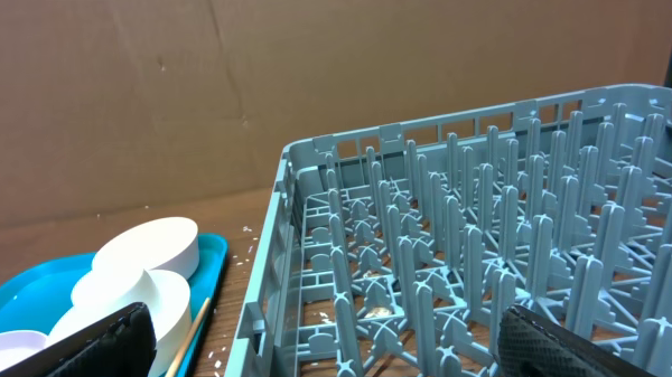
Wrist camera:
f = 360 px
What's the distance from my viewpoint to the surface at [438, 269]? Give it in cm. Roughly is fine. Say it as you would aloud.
Thirty-seven centimetres

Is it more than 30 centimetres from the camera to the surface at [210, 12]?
Yes

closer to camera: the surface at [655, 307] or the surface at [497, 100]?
The surface at [655, 307]

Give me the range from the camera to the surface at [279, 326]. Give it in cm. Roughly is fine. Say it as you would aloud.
Twenty-seven centimetres

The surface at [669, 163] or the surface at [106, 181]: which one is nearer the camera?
The surface at [669, 163]

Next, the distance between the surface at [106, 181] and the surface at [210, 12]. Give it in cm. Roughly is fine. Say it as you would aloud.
Thirty-five centimetres

